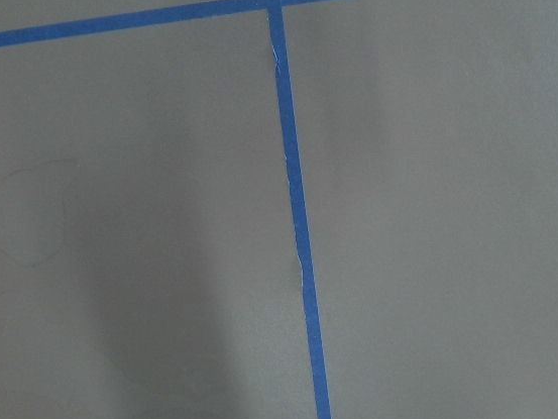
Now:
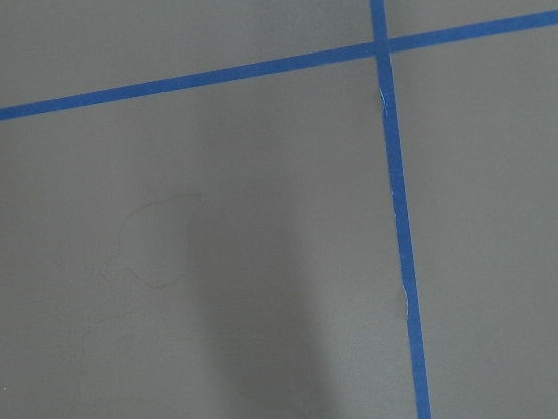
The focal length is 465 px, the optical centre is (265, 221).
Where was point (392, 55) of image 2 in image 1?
[283, 8]
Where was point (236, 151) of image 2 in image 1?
[116, 112]
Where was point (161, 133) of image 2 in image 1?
[28, 90]
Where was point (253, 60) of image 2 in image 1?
[133, 8]
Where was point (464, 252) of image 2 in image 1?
[359, 220]
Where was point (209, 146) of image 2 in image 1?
[84, 106]
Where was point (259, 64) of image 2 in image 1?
[140, 13]
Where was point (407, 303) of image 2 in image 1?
[302, 274]
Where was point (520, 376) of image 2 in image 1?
[414, 343]
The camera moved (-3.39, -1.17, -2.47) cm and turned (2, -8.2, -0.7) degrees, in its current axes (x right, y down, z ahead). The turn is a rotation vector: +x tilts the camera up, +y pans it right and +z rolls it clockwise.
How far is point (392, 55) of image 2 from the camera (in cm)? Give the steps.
Match in image 1: (283, 8)
Lens distortion: small
Without the rotation = (283, 8) rotated by (-2, 8.2, 0.7) degrees = (352, 25)
Shift in x = 352 - 392 = -40 px
Pixels from centre = 352 - 265 = 87 px
Depth = (focal length * move right - pixels from centre * move ahead) / shift = (465 * (-3.39) - 87 * (-2.47)) / (-40) = (-1576.35 - (-214.89)) / (-40) = -1361.46 / (-40) = 34.0 cm
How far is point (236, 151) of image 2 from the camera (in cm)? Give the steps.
Match in image 1: (116, 112)
Lens distortion: small
Without the rotation = (116, 112) rotated by (-2, 8.2, 0.7) degrees = (189, 131)
Shift in x = 189 - 236 = -47 px
Pixels from centre = 189 - 265 = -76 px
Depth = (focal length * move right - pixels from centre * move ahead) / shift = (465 * (-3.39) - (-76) * (-2.47)) / (-47) = (-1576.35 - 187.72) / (-47) = -1764.07 / (-47) = 37.5 cm
